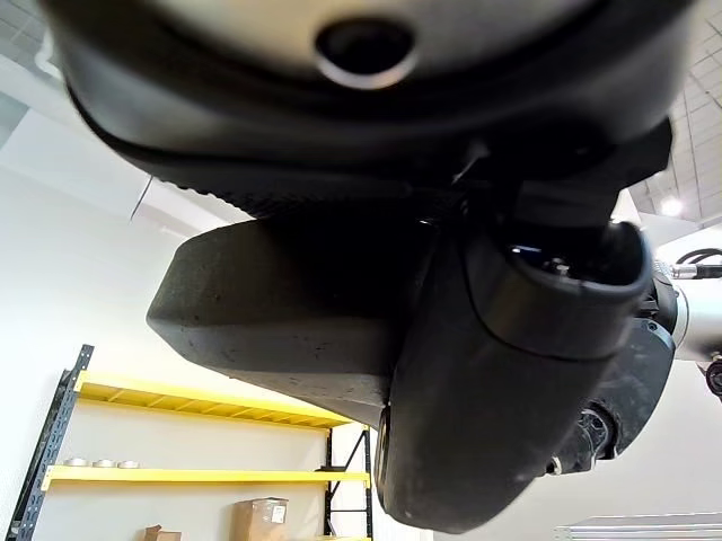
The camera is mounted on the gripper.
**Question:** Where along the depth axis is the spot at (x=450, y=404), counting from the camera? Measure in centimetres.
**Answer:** 6.8 centimetres

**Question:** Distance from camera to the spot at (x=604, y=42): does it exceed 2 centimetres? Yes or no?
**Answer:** Yes

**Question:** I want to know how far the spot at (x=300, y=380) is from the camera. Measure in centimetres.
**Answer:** 9.8 centimetres

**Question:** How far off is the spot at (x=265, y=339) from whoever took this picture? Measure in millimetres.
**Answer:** 86 millimetres

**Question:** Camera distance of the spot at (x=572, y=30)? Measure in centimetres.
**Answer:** 4.6 centimetres

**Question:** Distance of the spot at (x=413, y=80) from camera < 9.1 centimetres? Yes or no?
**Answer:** Yes

